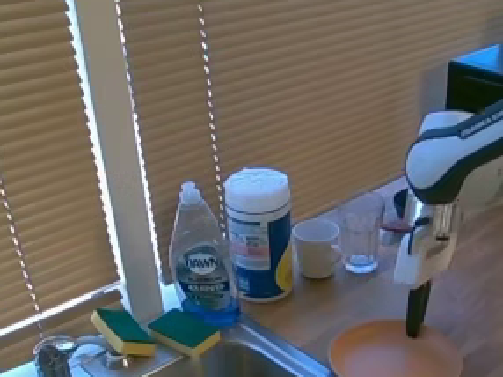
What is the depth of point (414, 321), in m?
1.102
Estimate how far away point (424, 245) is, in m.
1.009
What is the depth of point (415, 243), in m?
1.001
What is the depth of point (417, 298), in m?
1.087
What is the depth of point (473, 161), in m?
0.870
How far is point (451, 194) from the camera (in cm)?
91.1
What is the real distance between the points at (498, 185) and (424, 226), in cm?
13.4
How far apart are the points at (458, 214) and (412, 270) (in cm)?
12.2
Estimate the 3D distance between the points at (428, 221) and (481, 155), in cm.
19.5
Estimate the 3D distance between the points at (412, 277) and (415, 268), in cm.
1.4
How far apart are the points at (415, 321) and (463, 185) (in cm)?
27.4
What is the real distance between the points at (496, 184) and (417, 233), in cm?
13.4
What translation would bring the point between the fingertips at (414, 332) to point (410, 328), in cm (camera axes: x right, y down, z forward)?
-0.7, -0.7, -1.0
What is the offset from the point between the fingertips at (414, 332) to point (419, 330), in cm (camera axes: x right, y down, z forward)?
0.7, -0.4, -1.3
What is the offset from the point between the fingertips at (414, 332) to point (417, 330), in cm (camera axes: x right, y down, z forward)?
0.3, -0.4, -1.5
